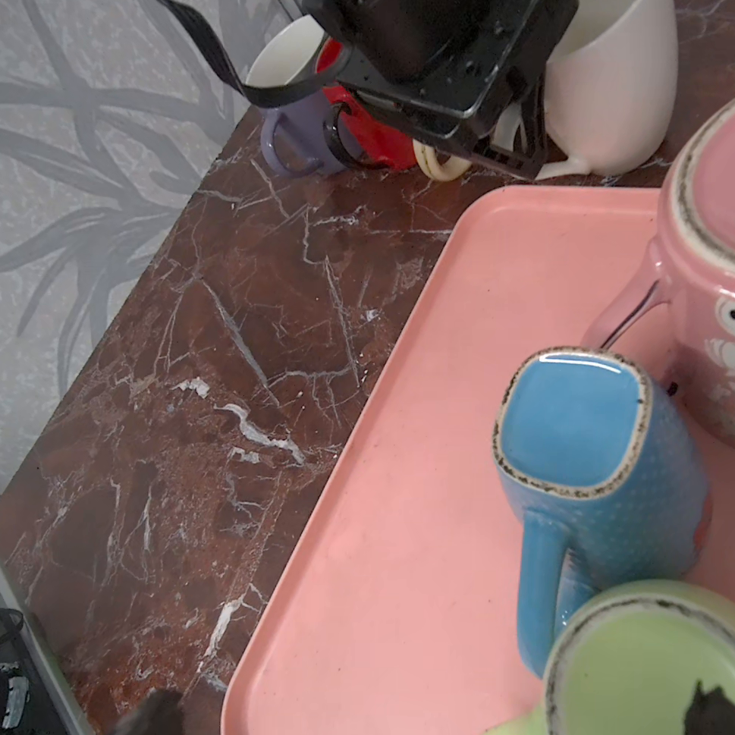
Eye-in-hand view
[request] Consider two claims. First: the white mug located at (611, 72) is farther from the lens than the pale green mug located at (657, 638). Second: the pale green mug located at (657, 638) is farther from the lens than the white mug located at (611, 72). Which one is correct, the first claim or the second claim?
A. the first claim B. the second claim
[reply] A
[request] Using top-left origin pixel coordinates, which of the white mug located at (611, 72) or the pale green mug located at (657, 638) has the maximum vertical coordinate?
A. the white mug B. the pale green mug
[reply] B
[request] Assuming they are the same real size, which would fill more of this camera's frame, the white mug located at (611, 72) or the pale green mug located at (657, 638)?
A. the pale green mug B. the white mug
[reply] A
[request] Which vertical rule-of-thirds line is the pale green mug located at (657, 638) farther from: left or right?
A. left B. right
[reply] A
